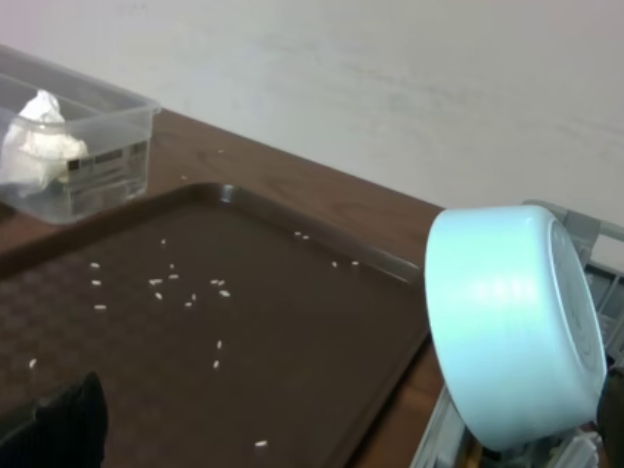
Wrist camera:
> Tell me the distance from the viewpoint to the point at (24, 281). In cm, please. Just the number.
37.3
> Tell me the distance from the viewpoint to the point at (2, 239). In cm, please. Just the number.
41.7
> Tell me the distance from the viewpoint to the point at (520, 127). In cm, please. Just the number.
54.1
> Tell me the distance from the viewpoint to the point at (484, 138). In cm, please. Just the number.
56.4
